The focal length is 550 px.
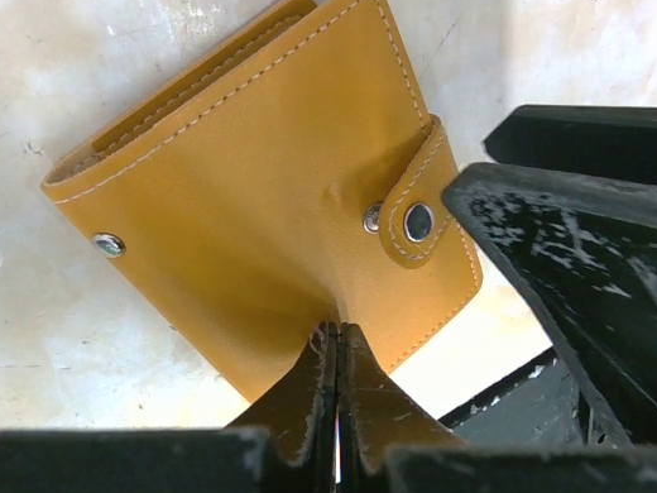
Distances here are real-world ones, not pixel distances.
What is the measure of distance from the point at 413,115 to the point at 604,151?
0.045 m

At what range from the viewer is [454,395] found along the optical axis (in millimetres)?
215

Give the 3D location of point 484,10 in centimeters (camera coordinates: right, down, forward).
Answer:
(4.3, -6.5, 15.3)

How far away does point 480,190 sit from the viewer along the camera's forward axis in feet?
0.338

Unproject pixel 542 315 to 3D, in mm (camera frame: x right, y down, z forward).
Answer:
(44, 14, 111)

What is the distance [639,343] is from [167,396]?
11.5 centimetres

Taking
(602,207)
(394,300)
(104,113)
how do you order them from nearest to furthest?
(602,207) → (104,113) → (394,300)

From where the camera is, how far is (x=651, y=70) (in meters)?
0.199

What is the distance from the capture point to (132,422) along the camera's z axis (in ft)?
0.478

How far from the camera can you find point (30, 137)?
0.359 ft

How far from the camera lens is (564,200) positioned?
0.305ft

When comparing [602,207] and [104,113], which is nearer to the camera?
[602,207]

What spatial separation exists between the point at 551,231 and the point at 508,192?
1.1 centimetres

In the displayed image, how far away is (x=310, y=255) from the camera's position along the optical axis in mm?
133

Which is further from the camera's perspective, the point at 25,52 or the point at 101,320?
the point at 101,320

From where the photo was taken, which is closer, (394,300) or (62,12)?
(62,12)

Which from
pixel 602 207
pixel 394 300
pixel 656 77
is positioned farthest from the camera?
pixel 656 77

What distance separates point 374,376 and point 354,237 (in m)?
0.045

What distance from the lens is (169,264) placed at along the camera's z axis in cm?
11.8

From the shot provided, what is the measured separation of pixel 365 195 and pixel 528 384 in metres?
0.148

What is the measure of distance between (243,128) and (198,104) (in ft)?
0.033

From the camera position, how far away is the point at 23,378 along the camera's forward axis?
126mm

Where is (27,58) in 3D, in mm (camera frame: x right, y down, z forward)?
(-57, -35, 105)
